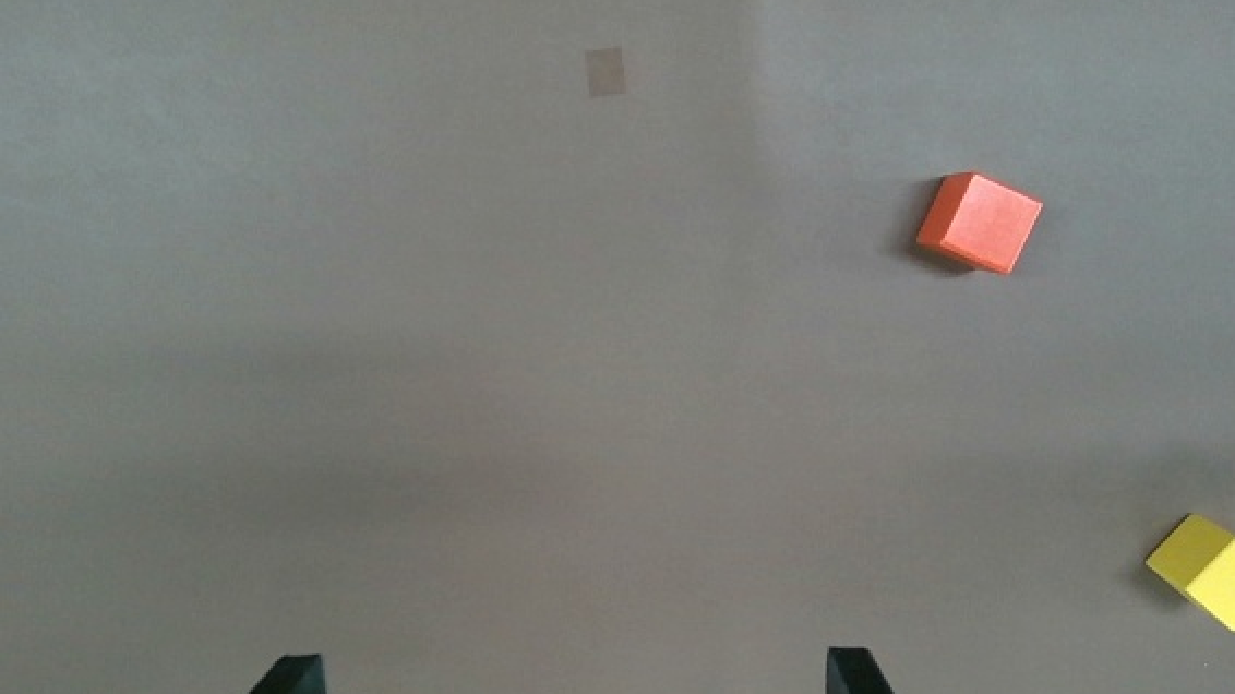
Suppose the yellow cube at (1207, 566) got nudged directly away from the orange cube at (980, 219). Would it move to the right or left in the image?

right

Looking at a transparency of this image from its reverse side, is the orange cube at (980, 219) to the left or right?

left

